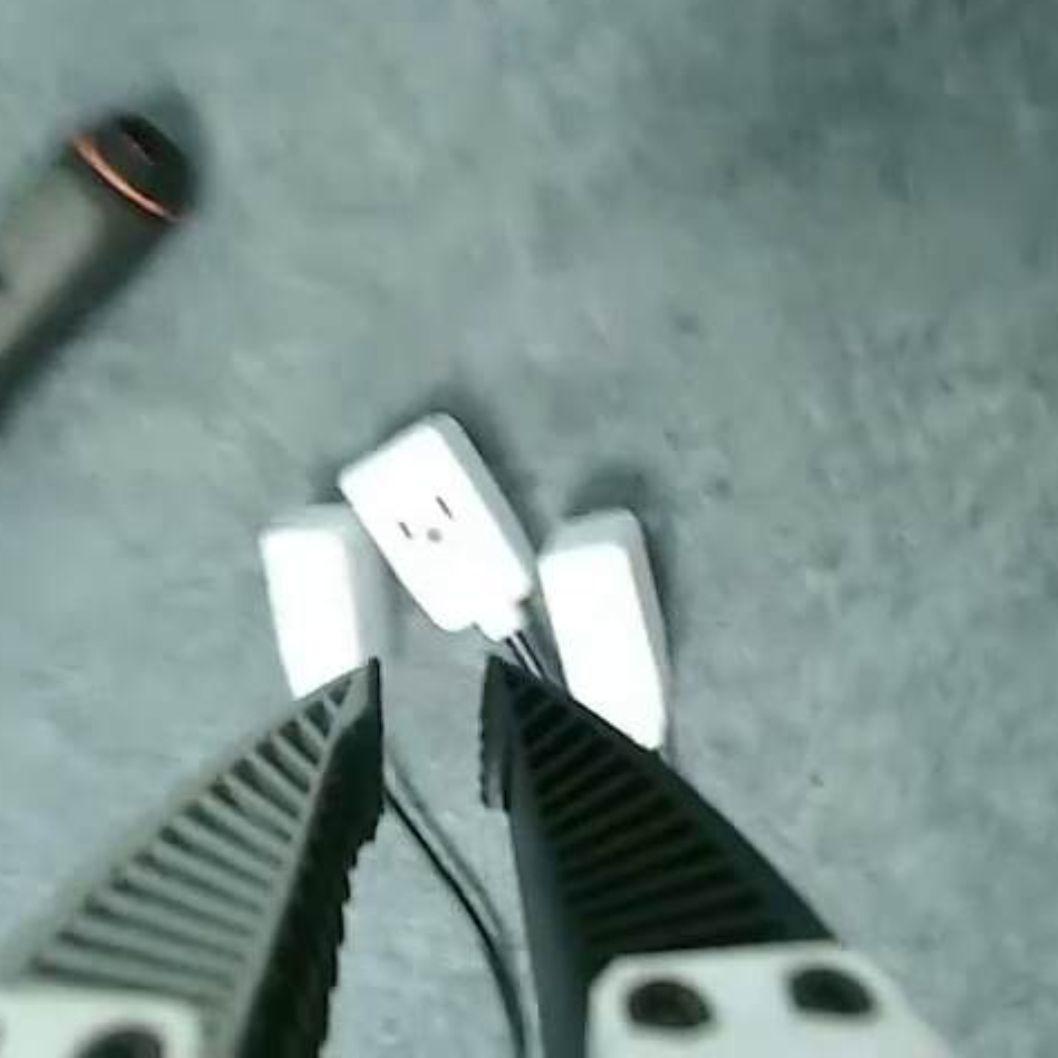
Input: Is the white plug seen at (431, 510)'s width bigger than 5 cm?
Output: Nope.
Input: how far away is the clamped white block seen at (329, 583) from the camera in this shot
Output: About 25.0 cm.
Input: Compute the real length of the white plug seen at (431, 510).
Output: About 5.8 cm.
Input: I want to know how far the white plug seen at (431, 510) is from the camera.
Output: About 24.8 cm.
